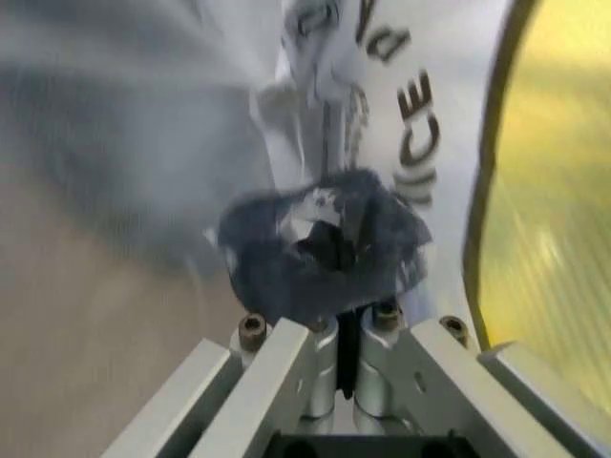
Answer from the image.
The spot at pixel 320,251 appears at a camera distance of 11.8 cm.
